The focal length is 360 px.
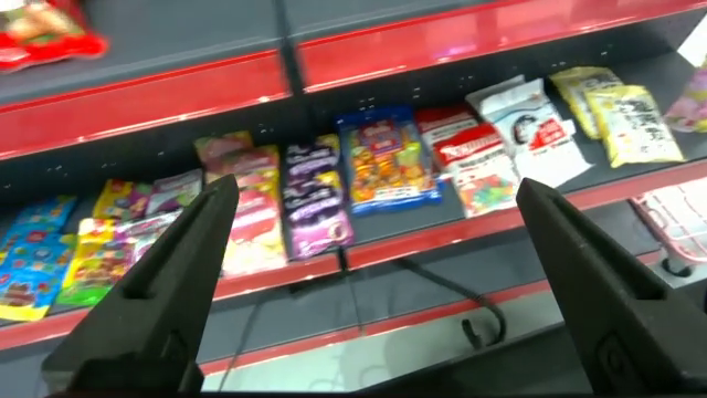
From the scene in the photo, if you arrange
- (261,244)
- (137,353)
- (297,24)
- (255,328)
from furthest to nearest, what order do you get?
(255,328) > (261,244) > (297,24) > (137,353)

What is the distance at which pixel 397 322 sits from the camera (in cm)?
100.7

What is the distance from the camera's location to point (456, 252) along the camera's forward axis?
3.486ft

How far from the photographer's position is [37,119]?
0.992 feet

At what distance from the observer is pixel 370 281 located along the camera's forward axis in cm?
104.0

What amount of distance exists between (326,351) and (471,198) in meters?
0.631

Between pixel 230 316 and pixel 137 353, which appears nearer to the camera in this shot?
pixel 137 353

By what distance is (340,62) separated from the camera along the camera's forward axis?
31.2cm

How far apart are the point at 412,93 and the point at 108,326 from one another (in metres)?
0.773

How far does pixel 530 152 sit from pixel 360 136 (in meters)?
0.328

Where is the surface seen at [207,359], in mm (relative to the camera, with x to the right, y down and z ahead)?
(-381, 406, 959)

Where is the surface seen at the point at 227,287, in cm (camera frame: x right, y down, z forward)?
(-22.9, 15.1, 67.0)

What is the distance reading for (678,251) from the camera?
1.011m

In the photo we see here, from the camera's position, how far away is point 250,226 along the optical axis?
26.44 inches

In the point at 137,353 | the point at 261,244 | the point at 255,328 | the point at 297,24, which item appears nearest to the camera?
the point at 137,353

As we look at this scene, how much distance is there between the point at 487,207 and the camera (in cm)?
67.2

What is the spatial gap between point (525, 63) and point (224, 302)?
37.86 inches

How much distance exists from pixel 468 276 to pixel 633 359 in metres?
1.010

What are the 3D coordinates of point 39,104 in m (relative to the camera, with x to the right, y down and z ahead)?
(-0.255, -0.083, 0.297)

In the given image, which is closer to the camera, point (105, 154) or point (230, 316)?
point (105, 154)

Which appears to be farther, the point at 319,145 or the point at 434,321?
the point at 434,321

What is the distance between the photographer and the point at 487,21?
0.311 m

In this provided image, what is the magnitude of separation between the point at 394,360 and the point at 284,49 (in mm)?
925
